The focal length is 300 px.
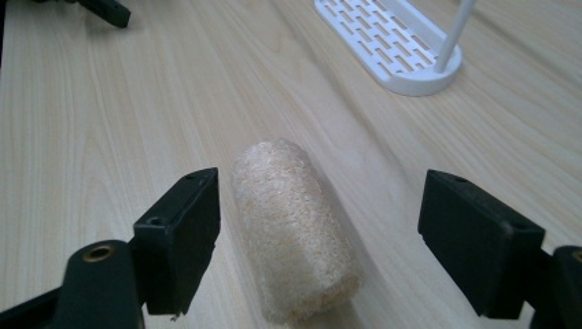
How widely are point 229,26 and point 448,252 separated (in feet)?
0.92

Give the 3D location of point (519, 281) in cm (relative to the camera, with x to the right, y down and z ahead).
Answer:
(5.2, 2.6, 6.7)

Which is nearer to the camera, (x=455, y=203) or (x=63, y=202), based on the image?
(x=455, y=203)

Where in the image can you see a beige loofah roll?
(295, 232)

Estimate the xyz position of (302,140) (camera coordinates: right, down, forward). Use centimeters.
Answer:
(0.9, -1.7, 21.3)

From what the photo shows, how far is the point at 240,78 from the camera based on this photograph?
0.25 meters

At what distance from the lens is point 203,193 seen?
8.2 centimetres

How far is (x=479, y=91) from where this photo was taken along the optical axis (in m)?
0.23

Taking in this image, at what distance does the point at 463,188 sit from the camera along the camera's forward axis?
0.08 metres

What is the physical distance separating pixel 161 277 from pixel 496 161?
20.9 centimetres

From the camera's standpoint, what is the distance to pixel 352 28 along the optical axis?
27.2cm

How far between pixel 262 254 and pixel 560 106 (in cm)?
23.6

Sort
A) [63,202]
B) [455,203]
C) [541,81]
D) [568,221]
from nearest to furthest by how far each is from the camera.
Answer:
[455,203]
[568,221]
[63,202]
[541,81]

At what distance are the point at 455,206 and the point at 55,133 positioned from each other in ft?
0.92

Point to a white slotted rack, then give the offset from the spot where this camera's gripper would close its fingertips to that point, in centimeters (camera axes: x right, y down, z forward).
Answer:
(390, 47), offset (7.7, -10.7, 14.3)

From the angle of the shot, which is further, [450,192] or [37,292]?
[37,292]

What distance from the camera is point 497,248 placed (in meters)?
0.07

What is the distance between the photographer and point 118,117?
0.781ft

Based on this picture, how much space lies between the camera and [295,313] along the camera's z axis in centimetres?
12.1
